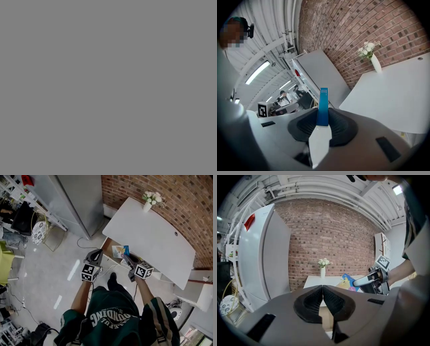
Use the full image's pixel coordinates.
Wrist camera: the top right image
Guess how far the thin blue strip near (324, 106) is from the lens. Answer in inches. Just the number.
4.2
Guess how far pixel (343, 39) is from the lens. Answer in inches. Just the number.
20.6
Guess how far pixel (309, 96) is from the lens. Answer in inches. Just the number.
64.3
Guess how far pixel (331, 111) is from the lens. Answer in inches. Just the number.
3.5
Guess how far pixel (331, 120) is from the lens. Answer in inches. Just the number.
3.4
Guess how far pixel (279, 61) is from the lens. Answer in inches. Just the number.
74.9
